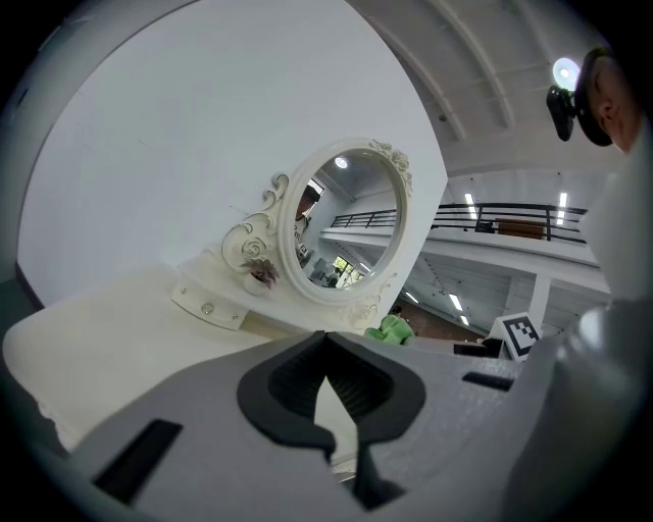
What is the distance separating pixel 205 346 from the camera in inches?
8.73

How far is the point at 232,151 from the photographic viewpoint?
35.8 centimetres

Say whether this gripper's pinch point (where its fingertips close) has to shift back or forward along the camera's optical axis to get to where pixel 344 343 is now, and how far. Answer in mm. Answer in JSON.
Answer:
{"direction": "back", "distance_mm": 22}

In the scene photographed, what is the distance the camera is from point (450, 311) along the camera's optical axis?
16.499 feet

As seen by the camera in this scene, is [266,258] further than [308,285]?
No

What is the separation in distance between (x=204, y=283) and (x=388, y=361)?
33.8cm

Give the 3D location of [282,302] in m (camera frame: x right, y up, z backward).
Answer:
(-0.146, -0.143, -0.474)

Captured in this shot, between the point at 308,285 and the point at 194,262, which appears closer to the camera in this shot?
the point at 194,262

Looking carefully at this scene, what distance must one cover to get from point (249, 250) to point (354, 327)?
52.4cm

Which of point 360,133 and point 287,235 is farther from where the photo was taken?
point 360,133

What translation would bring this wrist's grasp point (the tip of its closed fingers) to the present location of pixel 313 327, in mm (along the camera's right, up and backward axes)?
(-49, -152, -318)

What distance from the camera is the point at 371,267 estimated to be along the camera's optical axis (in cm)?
69.0

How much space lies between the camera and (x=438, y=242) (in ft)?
9.030

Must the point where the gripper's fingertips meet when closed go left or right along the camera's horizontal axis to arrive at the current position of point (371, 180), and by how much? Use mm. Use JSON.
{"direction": "right", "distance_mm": 188}

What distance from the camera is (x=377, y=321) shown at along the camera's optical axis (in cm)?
69.1

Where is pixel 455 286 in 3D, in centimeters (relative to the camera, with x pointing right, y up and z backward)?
(369.8, -83.9, -366.0)

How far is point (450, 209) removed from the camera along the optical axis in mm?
3098

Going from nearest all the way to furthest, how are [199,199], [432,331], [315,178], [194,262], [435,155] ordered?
[194,262] < [199,199] < [315,178] < [435,155] < [432,331]

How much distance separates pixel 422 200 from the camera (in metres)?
0.757

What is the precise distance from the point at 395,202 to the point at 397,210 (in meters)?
0.044

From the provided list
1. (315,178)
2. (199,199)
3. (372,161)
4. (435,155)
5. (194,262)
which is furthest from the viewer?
(435,155)

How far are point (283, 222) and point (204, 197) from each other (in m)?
0.248

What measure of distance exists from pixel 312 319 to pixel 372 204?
556mm

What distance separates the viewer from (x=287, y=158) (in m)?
0.434

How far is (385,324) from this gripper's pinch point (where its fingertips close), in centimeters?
17.4

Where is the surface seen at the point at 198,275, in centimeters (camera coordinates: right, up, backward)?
(-27.1, -3.7, -26.6)

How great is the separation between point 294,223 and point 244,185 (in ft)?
0.638
